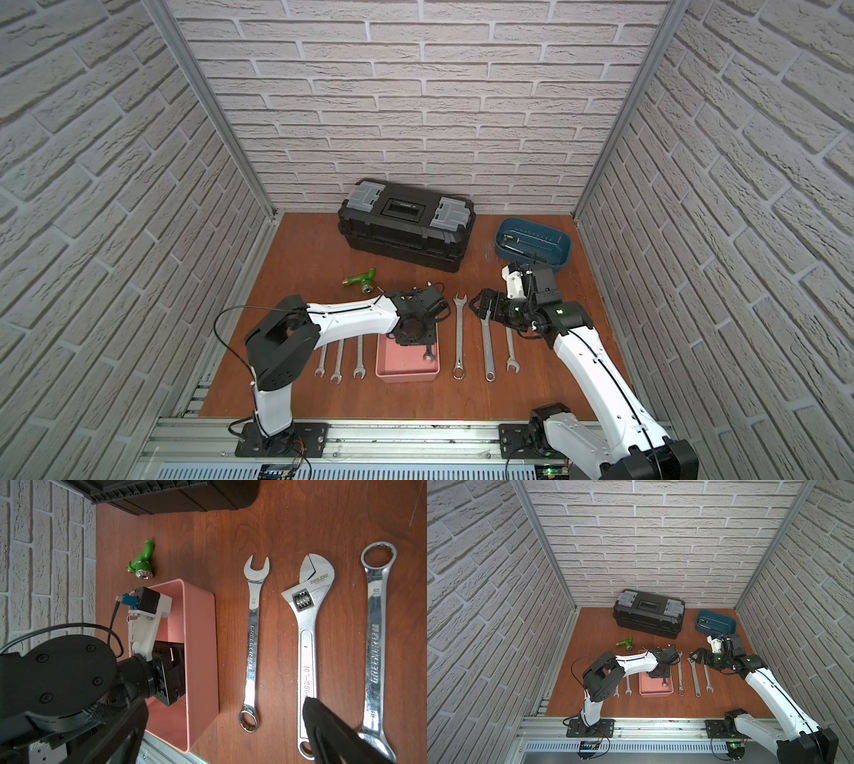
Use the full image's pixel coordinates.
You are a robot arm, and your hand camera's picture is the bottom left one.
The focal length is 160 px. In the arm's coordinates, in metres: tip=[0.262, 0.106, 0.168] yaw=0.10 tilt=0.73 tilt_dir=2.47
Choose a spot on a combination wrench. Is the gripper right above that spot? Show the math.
Combination wrench: pixel (251, 644)
Going straight down, the gripper lands at: (290, 658)
Error right in the picture ≈ -0.058 m
Error up in the picture ≈ 0.015 m
Picture right, in the arm's axes = (cos(yaw), sin(yaw)) = (cos(0.10), sin(0.10)) = (0.995, 0.100)
Picture up, in the arm's axes = (-sin(yaw), cos(yaw)) = (-0.100, 0.995)
Move = error right · picture right + error up · picture up = -0.058 · (0.995, 0.100) + 0.015 · (-0.100, 0.995) = (-0.059, 0.009) m
New position = tip + move = (0.262, 0.106) + (-0.059, 0.009) = (0.203, 0.115) m
Distance to move = √((-0.059)² + 0.009²) = 0.060 m
Lined up (within 0.02 m)? 0.060 ≥ 0.02, so no
